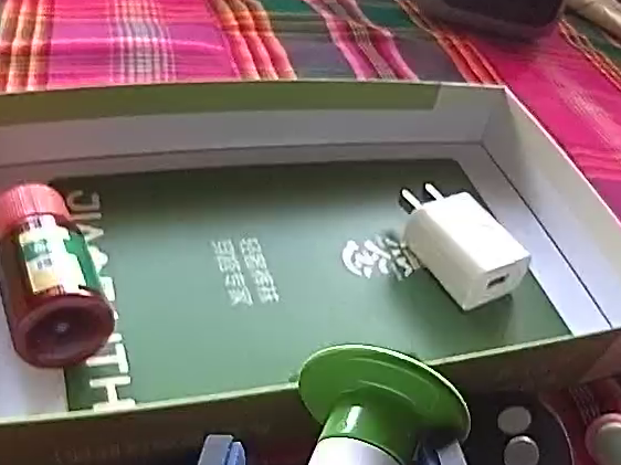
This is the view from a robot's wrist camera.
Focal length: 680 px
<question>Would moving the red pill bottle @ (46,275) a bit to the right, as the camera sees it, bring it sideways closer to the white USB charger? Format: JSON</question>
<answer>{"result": "yes"}</answer>
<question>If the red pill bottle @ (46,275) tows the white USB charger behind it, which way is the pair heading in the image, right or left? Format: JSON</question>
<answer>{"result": "left"}</answer>
